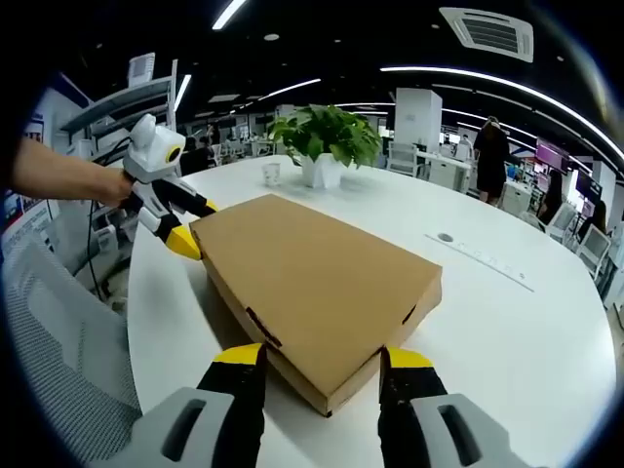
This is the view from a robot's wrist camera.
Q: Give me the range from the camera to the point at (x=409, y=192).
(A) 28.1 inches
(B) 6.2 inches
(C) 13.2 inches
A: A
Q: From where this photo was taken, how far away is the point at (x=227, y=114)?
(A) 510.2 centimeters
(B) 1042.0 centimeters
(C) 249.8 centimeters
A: A
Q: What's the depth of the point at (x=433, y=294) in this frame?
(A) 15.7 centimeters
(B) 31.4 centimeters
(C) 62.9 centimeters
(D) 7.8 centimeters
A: A
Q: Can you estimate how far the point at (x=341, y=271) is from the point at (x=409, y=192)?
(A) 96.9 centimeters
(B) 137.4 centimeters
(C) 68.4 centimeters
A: C
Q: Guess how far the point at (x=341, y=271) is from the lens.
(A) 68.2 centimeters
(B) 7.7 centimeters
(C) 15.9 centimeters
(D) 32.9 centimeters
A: C
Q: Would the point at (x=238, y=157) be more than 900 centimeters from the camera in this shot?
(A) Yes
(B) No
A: B
